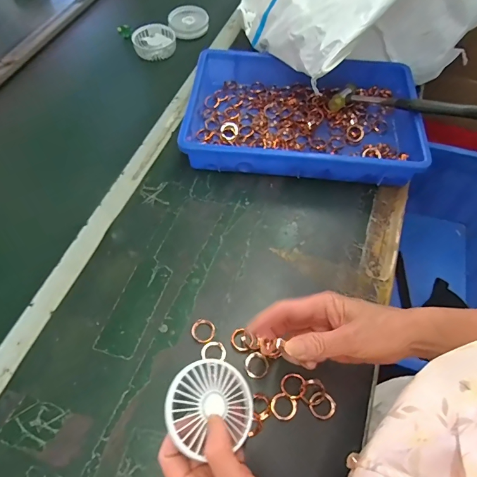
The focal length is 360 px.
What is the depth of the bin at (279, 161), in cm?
61.0
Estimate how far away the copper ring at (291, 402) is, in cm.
40.2
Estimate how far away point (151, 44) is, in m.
0.761
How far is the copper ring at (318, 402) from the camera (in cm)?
40.1
